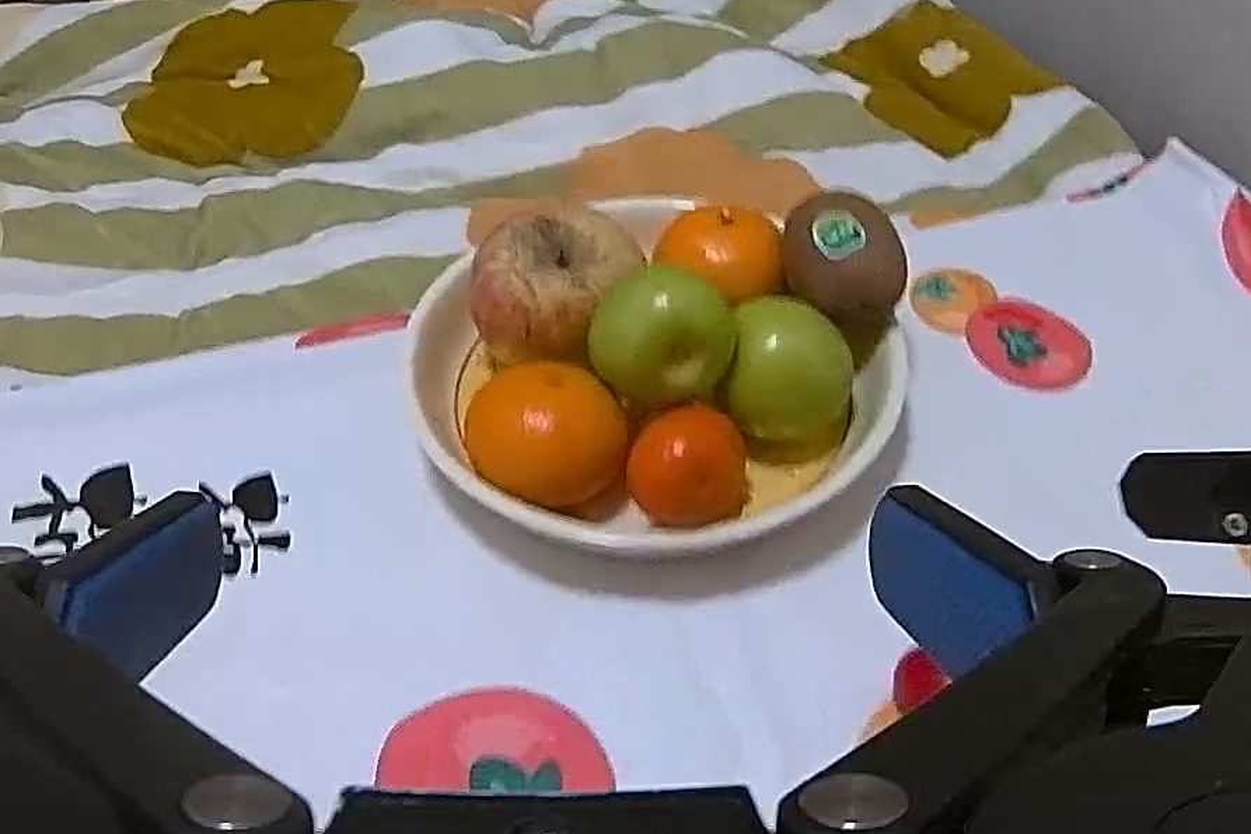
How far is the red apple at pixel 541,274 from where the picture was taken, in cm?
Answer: roughly 40.0 cm
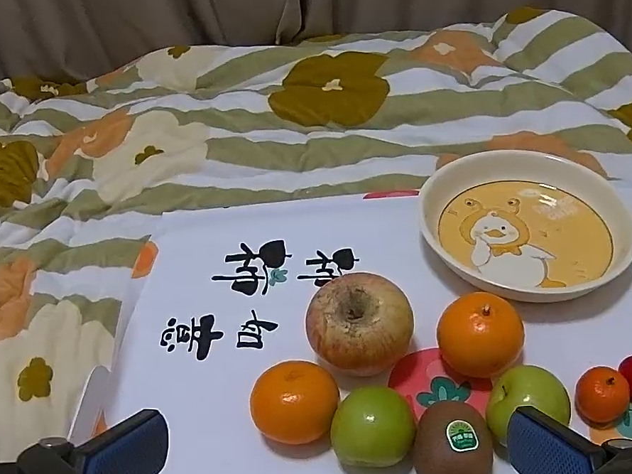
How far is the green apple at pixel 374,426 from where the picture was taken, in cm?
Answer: roughly 30.5 cm
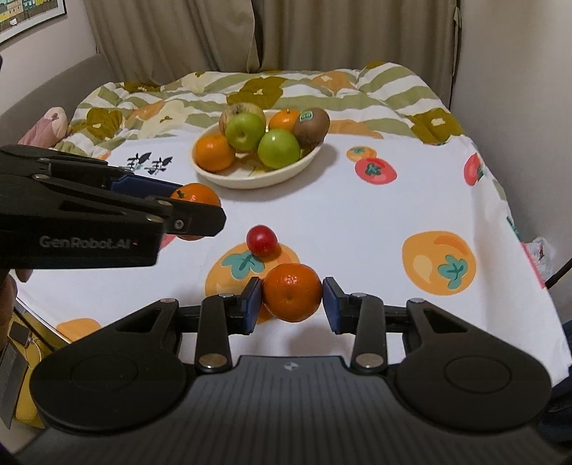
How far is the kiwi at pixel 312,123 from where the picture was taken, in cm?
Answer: roughly 32.8 cm
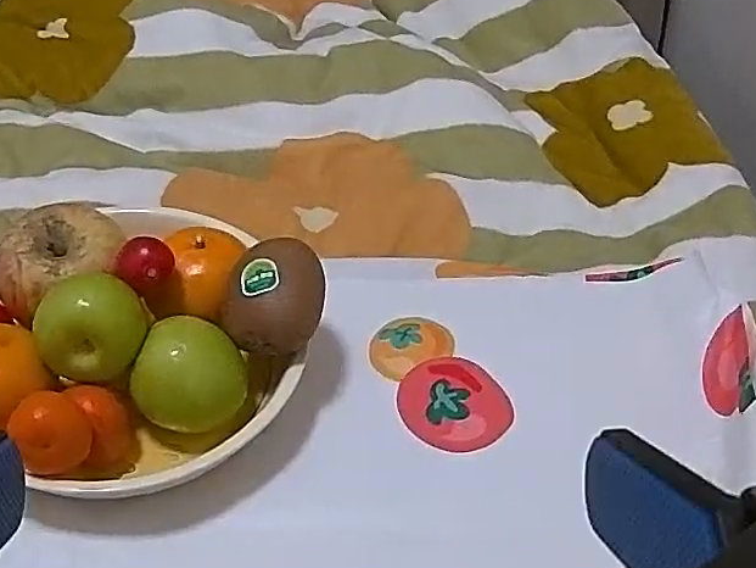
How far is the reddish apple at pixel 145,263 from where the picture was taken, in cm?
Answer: roughly 43.5 cm
